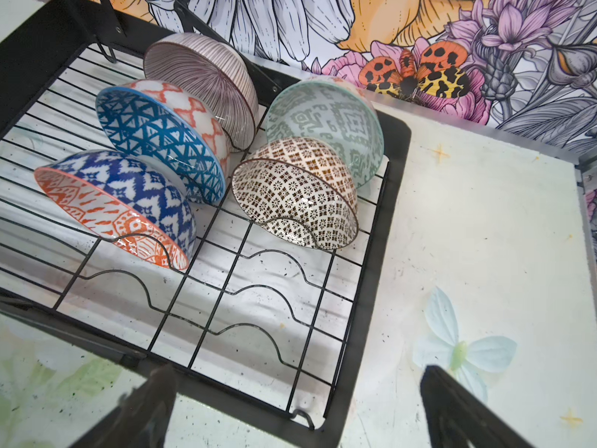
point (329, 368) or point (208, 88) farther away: point (208, 88)
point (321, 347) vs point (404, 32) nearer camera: point (321, 347)
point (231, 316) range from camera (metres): 0.25
